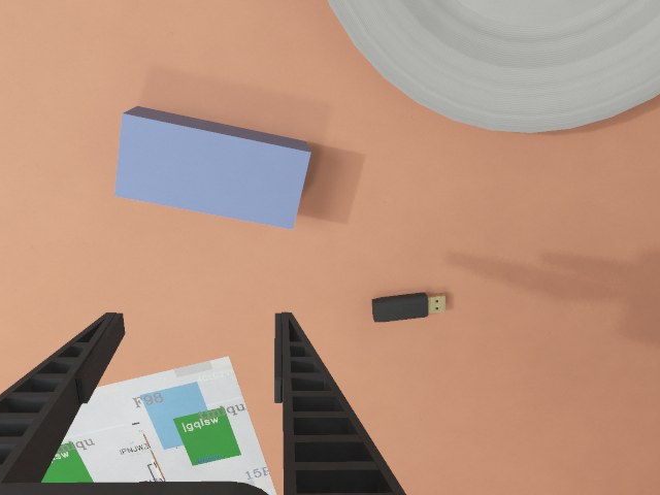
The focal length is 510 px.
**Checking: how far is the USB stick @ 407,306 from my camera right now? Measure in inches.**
About 13.1in.

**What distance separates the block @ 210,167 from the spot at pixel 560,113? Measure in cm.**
About 19.0cm.

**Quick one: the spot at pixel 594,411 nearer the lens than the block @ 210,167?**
No.

